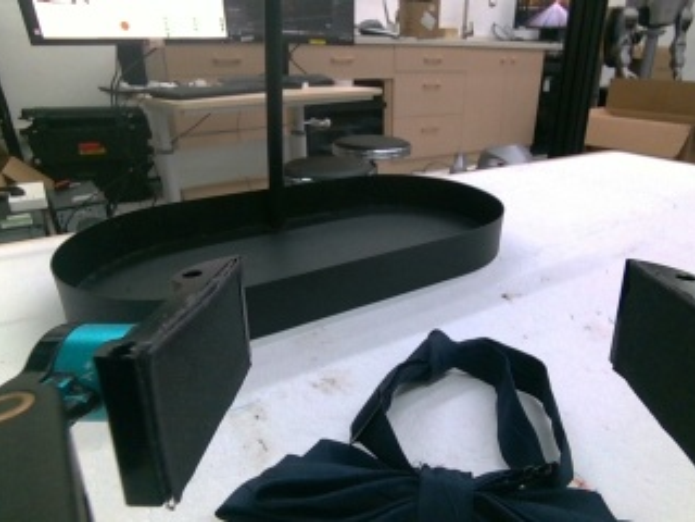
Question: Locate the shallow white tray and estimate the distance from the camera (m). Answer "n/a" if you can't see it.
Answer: n/a

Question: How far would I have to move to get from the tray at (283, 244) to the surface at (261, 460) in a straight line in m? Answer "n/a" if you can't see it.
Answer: Around 0.205 m.

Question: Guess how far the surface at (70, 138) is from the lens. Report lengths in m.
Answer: Looks like 2.482 m.

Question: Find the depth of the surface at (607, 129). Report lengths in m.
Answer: The surface at (607, 129) sits about 1.952 m away.

